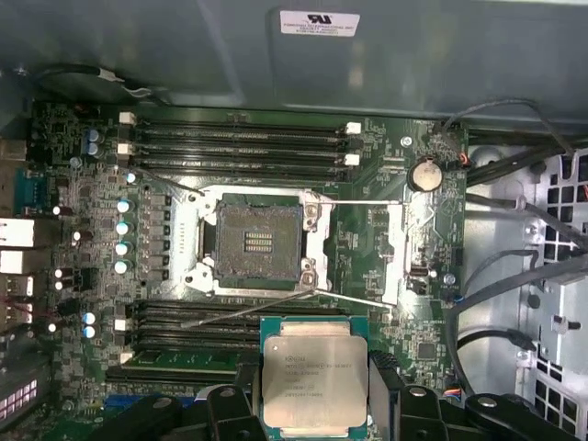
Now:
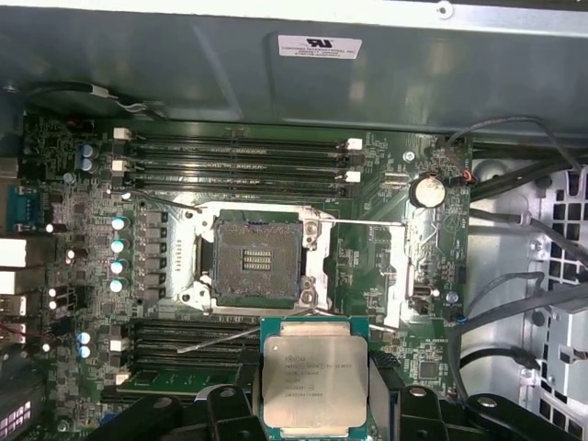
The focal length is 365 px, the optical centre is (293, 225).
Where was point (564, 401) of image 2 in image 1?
[559, 379]
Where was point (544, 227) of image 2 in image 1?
[539, 211]
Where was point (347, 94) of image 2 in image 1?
[346, 76]
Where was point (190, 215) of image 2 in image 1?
[193, 198]
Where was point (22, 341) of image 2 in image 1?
[29, 321]
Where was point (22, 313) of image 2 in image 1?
[29, 294]
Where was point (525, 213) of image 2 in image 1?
[520, 198]
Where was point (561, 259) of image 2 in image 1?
[556, 241]
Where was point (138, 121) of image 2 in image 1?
[143, 107]
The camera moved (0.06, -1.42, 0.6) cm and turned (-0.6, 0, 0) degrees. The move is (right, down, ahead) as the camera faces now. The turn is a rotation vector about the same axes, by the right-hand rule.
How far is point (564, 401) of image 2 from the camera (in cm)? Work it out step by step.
In image 1: (559, 379)
Lens distortion: small
Without the rotation = (559, 379) rotated by (0.6, 0, 0) degrees = (558, 375)
Disparity in y = 375 - 401 = -26 px
Pixels from centre = 375 - 225 = 150 px
Depth = (focal length × move down - pixels from centre × move ahead) / disparity = (365 × (-1.42) - 150 × 0.6) / (-26) = (-518.3 - 90) / (-26) = -608.3 / (-26) = 23.4 cm
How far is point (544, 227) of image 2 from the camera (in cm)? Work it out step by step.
In image 1: (539, 211)
Lens distortion: small
Without the rotation = (539, 211) rotated by (0.6, 0, 0) degrees = (539, 207)
Disparity in y = 207 - 227 = -20 px
Pixels from centre = 207 - 225 = -18 px
Depth = (focal length × move down - pixels from centre × move ahead) / disparity = (365 × (-1.42) - (-18) × 0.6) / (-20) = (-518.3 - (-10.8)) / (-20) = -507.5 / (-20) = 25.4 cm
